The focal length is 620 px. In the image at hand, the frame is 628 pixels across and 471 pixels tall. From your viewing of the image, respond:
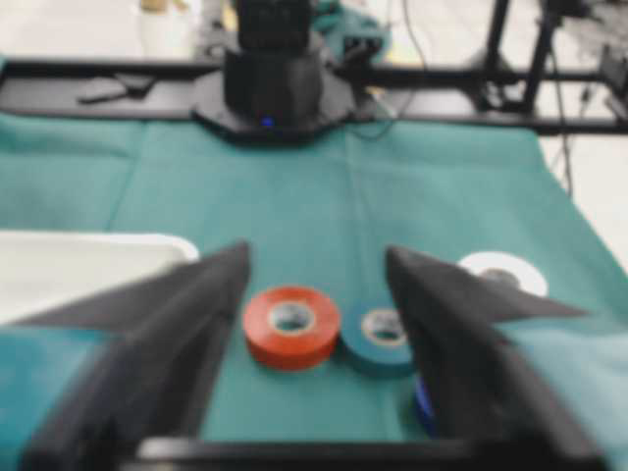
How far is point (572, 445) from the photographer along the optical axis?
8.4 centimetres

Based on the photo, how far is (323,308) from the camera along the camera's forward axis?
48.7 cm

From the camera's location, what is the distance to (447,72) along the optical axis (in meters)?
0.959

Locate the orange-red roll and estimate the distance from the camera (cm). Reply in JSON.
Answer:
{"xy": [292, 326], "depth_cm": 49.1}

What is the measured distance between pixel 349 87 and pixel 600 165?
0.357 metres

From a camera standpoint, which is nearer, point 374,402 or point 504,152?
point 374,402

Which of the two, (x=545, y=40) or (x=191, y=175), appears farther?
(x=545, y=40)

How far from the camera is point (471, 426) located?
0.114 m

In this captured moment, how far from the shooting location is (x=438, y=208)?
0.651 meters

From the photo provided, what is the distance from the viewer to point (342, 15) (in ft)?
9.711

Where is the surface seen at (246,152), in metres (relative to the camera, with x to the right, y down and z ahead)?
(-0.067, -0.094, 0.735)

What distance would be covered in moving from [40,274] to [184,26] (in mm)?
2567

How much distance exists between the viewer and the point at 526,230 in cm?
62.4

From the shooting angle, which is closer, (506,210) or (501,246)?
(501,246)

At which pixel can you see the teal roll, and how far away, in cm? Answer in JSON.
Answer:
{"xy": [380, 339], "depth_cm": 48.0}

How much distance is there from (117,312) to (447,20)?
12.220 feet

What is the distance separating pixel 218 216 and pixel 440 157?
0.943 ft

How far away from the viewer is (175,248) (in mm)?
509

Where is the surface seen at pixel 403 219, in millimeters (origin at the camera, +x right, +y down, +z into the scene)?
(101, -13, 632)
